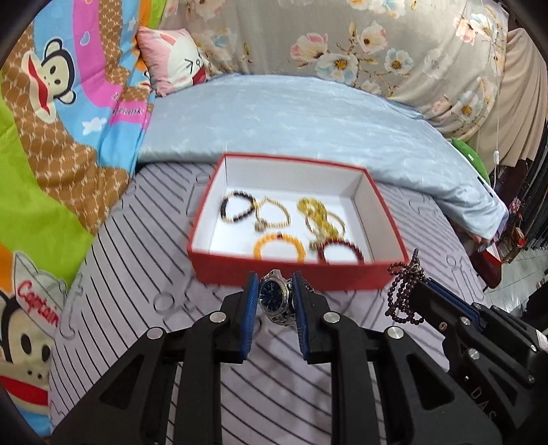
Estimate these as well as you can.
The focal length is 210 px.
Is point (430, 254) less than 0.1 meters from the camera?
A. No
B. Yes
A
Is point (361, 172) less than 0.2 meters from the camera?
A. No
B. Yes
A
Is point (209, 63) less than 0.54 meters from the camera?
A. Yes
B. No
B
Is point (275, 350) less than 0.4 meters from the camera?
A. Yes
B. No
A
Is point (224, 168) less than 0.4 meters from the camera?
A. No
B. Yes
B
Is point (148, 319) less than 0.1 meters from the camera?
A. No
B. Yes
A
